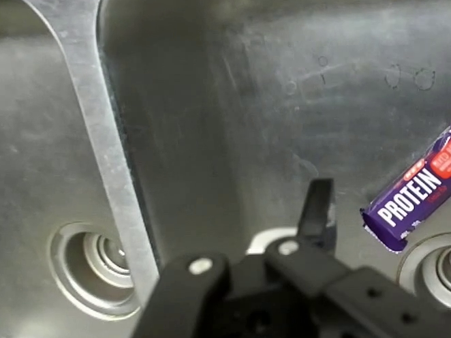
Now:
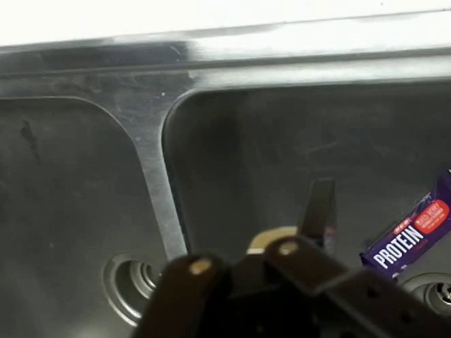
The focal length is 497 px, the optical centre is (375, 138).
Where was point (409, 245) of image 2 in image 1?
[422, 195]
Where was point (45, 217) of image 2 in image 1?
out of view
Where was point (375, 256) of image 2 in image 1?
[379, 211]
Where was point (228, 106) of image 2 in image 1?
[193, 12]
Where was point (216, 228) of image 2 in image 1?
[178, 169]
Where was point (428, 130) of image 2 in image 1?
[448, 43]
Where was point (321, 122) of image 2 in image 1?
[313, 39]
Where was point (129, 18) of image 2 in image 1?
out of view
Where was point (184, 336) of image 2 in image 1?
on the gripper
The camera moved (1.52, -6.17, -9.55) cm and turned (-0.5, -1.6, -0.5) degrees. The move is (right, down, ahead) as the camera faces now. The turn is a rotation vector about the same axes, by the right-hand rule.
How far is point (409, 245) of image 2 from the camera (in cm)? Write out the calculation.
In image 1: (422, 195)
Lens distortion: small
With the camera's turn undone = (422, 195) rotated by (0.5, 1.6, 0.5) degrees = (436, 191)
Shift in y = 191 − 245 = -54 px
Pixels from centre = 191 − 138 = 53 px
Depth = (focal length × move down − pixels from centre × move ahead) ÷ shift = (497 × (-6.17) − 53 × (-9.55)) ÷ (-54) = (-3066.49 − (-506.15)) ÷ (-54) = -2560.34 ÷ (-54) = 47.4 cm
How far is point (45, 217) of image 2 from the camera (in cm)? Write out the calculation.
In image 1: out of view, so can't triangulate
Estimated depth ≈ 61.8 cm
